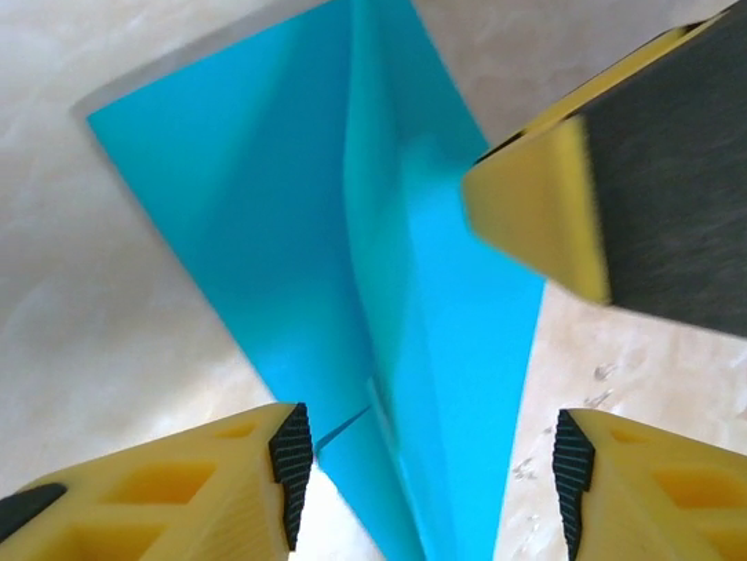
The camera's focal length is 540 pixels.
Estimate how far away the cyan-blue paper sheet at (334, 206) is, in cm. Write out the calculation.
Real span ≈ 16.1 cm
Edges: (238, 42), (502, 493)
Span in the image = √((502 − 238)² + (493 − 42)²) = 523 px
Depth = focal length × real span / span in the image = 540 × 16.1 / 523 = 16.6 cm
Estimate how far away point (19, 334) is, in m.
0.12
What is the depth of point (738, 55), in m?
0.08
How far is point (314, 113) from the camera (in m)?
0.15
